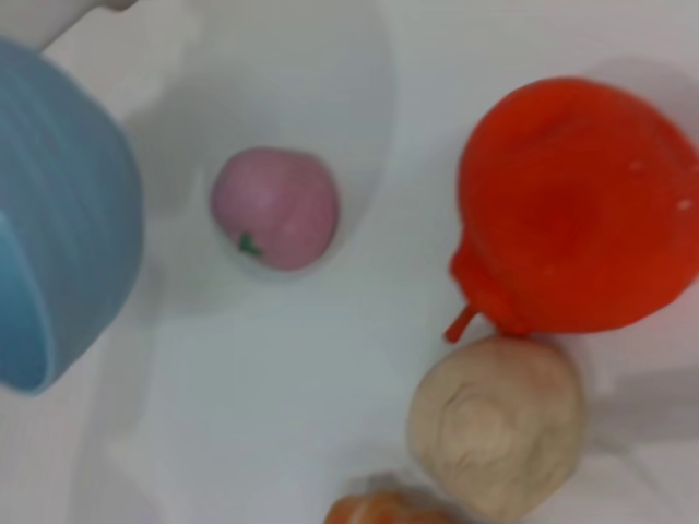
Measured from the camera, the closer of the point at 110,223 and the point at 411,152 is the point at 110,223.
The straight-line distance between the point at 267,102 and the point at 206,286 is 4.6 inches.
The point at 168,437 lies at roughly 16.4 inches from the camera.
